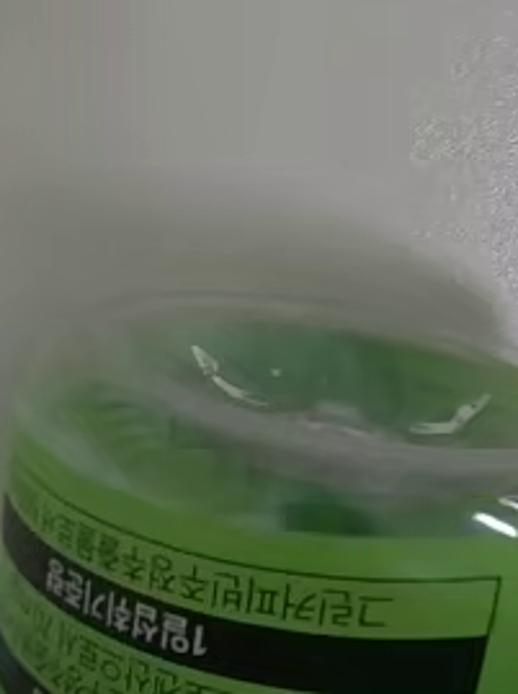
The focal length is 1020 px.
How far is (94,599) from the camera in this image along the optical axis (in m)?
0.08

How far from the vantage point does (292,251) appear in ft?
0.42

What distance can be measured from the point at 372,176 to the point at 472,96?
15 millimetres

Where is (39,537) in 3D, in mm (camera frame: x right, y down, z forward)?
(-18, 16, 86)

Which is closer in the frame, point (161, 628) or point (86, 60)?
point (161, 628)

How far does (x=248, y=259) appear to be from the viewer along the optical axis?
128 millimetres

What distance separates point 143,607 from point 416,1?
0.08 metres

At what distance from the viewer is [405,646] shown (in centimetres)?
7.4

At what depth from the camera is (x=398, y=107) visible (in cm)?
12.3

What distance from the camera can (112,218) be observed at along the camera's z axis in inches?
5.04

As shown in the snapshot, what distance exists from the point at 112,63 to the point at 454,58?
0.04 meters

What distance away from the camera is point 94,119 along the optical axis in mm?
126

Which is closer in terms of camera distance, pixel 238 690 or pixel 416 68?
pixel 238 690

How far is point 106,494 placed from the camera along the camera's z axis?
79mm

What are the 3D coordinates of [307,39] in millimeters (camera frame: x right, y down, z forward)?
(6, -37, 122)

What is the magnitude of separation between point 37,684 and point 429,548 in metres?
0.04

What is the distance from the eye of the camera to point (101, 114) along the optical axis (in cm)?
12.6

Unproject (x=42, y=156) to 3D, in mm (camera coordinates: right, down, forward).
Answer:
(-27, -24, 127)
